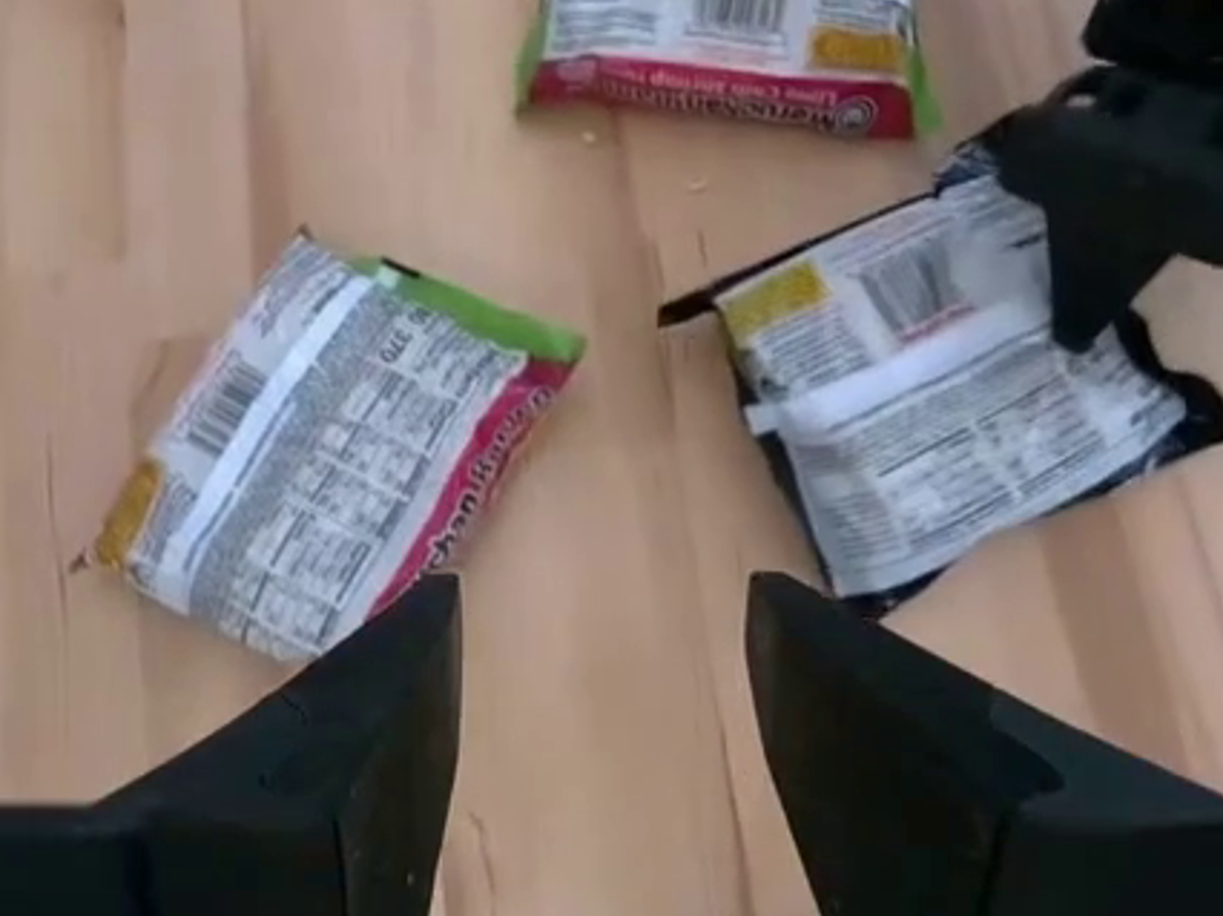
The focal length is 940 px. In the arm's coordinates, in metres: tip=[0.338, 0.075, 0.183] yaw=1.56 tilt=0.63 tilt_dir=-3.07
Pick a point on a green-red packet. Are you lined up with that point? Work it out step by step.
Green-red packet: at (334, 443)
Spot straight below the gripper: (598, 671)
Offset right in the picture ≈ -0.077 m
Offset up in the picture ≈ 0.064 m
Picture right, in the arm's axes = (cos(yaw), sin(yaw)) = (cos(1.56), sin(1.56)) = (0.011, 1.000)
Picture up, in the arm's axes = (-sin(yaw), cos(yaw)) = (-1.000, 0.011)
Move = offset right * picture right + offset up * picture up = -0.077 * (0.011, 1.000) + 0.064 * (-1.000, 0.011) = (-0.065, -0.076) m
Target = tip + move = (0.338, 0.075) + (-0.065, -0.076) = (0.273, -0.001) m
Distance to move = sqrt((-0.065)^2 + (-0.076)^2) = 0.100 m
Lined up (within 0.02 m)? 0.100 >= 0.02, so no
